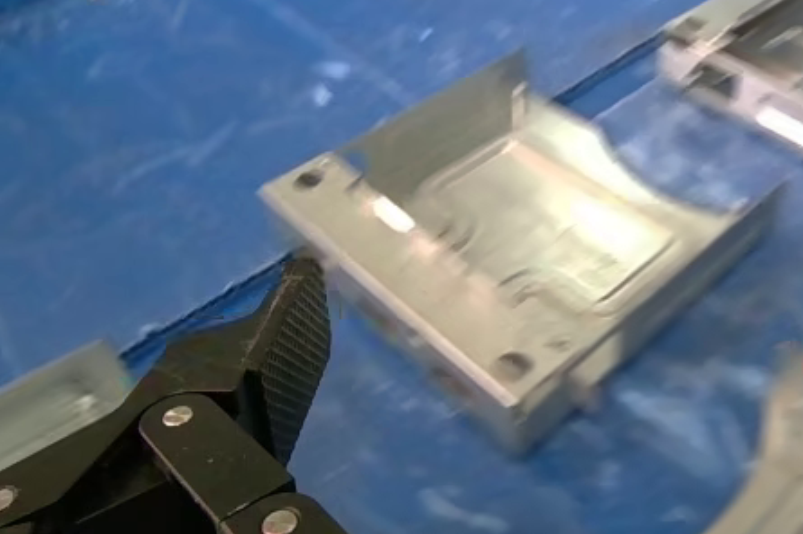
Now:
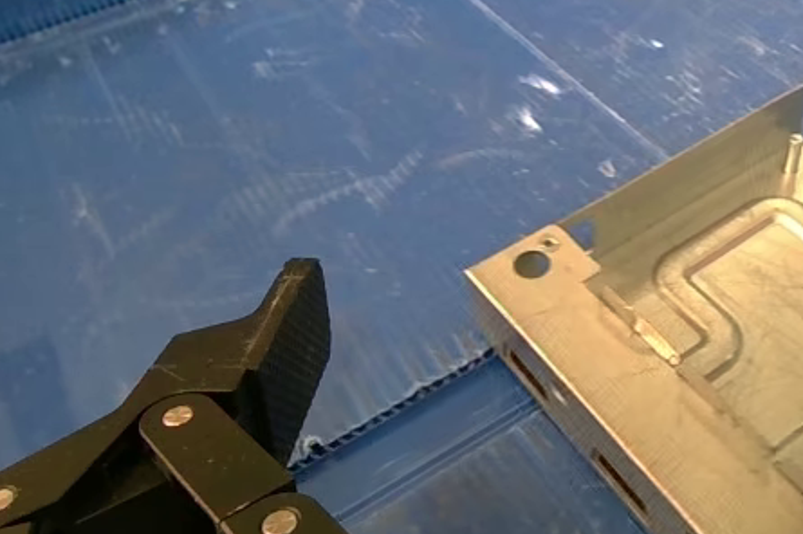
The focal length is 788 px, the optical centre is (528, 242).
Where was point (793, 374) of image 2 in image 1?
[511, 244]
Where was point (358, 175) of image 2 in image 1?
[181, 145]
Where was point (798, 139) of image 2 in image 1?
[522, 87]
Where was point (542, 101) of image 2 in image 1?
[332, 81]
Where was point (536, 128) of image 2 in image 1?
[328, 100]
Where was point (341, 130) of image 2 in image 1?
[166, 113]
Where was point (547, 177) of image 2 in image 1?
[336, 134]
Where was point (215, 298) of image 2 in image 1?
[63, 242]
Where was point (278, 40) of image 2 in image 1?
[108, 49]
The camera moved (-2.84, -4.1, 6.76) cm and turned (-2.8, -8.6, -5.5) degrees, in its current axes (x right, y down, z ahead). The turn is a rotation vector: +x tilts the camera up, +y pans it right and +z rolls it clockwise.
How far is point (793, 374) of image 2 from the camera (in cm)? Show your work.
Same point in image 1: (511, 244)
Lens distortion: small
Without the rotation = (511, 244) rotated by (2.8, 8.6, 5.5) degrees = (631, 209)
Shift in y = 209 - 374 = -165 px
Pixels from centre = 209 - 242 = -33 px
Depth = (focal length * move down - pixels from centre * move ahead) / shift = (788 * (-4.1) - (-33) * 6.76) / (-165) = (-3230.8 - (-223.08)) / (-165) = -3007.72 / (-165) = 18.2 cm
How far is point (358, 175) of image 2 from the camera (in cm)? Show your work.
Same point in image 1: (181, 145)
Lens distortion: small
Without the rotation = (181, 145) rotated by (2.8, 8.6, 5.5) degrees = (324, 86)
Shift in y = 86 - 175 = -89 px
Pixels from centre = 86 - 242 = -156 px
Depth = (focal length * move down - pixels from centre * move ahead) / shift = (788 * (-4.1) - (-156) * 6.76) / (-89) = (-3230.8 - (-1054.56)) / (-89) = -2176.24 / (-89) = 24.5 cm
